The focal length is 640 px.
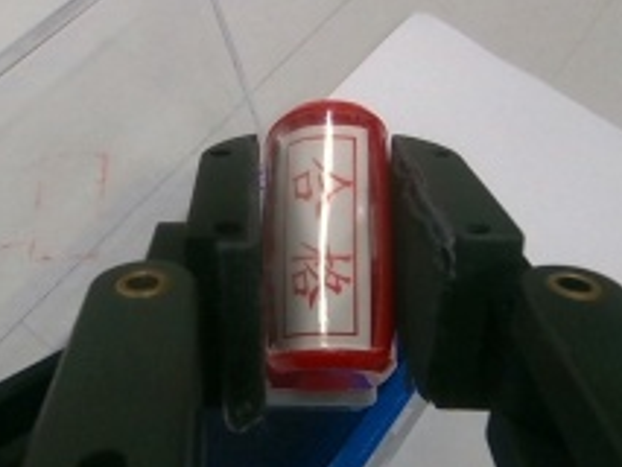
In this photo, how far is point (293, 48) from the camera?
26.6 cm

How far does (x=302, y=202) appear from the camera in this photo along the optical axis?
106mm

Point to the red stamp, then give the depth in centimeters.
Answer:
[328,246], 10.3 centimeters

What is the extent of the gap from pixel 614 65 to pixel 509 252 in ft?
0.767

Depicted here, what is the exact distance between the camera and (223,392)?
89 mm

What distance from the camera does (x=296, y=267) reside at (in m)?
0.103

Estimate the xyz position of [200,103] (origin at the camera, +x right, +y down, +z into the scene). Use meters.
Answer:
(-0.044, -0.051, 0.249)

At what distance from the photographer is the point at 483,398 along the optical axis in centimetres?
9.2

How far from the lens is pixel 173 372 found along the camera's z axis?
0.064 metres

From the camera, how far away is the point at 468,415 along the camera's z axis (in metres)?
0.203

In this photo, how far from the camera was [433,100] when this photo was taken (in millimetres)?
259

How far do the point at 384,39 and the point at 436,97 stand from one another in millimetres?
36

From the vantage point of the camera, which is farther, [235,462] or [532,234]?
[532,234]

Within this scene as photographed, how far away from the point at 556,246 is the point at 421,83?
84 millimetres

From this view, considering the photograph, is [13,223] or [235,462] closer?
[235,462]

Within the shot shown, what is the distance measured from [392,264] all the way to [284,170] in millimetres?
24

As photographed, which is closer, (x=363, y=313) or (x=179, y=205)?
(x=363, y=313)

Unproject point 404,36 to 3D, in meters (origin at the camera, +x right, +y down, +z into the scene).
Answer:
(0.039, -0.084, 0.274)
